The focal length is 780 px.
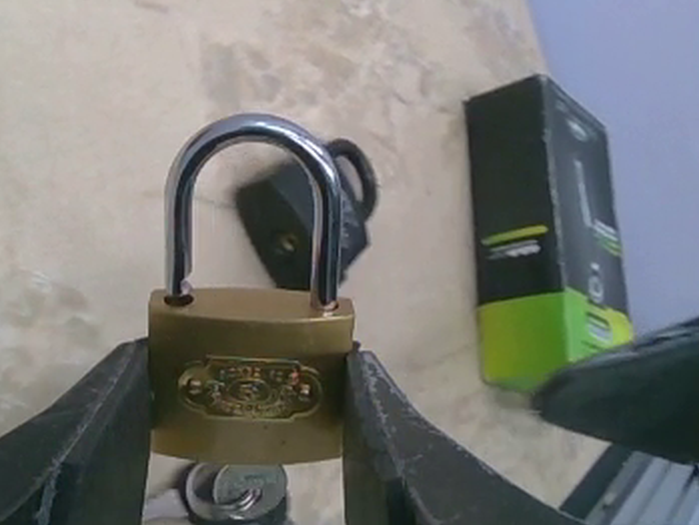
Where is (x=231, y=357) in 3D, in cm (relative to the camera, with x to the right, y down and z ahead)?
(-2.1, 1.7, 13.9)

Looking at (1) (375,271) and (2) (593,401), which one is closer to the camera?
(2) (593,401)

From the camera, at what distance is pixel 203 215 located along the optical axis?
12.12 inches

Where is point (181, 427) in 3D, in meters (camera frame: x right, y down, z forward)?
(-0.031, 0.031, 0.144)

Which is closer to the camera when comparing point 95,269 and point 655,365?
point 655,365

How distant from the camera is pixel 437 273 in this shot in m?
0.44

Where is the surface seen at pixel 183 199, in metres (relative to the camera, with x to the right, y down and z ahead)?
(-0.029, -0.011, 0.136)

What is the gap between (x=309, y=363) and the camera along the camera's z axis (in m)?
0.14

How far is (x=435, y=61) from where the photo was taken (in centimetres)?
49.0

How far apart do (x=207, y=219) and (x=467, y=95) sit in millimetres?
262

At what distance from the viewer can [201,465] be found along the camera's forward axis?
27.3 centimetres

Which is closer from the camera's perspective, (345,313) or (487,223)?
(345,313)

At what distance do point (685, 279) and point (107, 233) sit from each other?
1.770 feet

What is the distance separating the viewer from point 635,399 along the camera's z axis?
18.7 centimetres

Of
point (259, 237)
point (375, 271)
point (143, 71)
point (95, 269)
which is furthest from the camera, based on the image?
point (375, 271)

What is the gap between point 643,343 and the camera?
0.18 m

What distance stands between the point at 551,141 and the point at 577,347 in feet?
0.40

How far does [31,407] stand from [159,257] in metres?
0.07

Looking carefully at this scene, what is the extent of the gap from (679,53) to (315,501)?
49.1 cm

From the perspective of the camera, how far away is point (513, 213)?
465 millimetres

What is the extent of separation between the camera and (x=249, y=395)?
0.14 m

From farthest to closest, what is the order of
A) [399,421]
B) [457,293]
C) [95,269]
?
[457,293] > [95,269] > [399,421]

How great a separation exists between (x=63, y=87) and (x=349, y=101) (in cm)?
17.3
